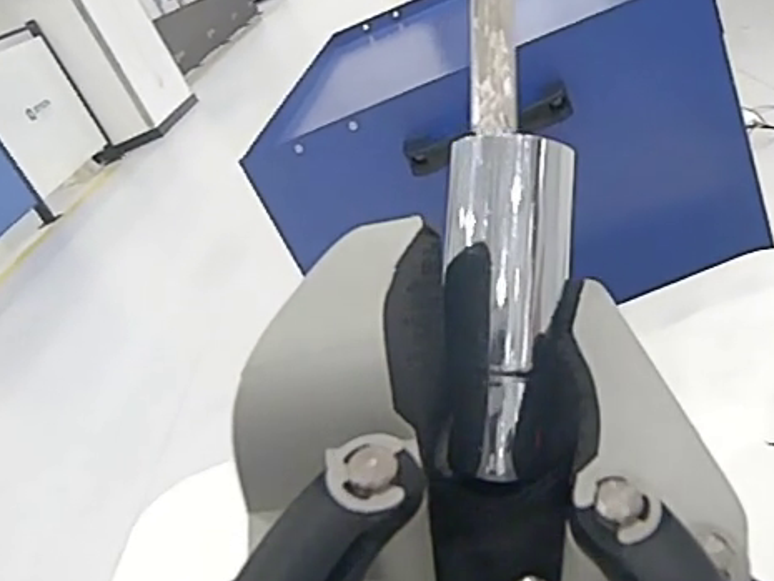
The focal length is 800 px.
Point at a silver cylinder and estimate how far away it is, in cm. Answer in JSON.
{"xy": [508, 188], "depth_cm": 11.9}
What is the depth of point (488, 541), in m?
0.107
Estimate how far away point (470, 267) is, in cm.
11.8
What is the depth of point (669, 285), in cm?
72.5
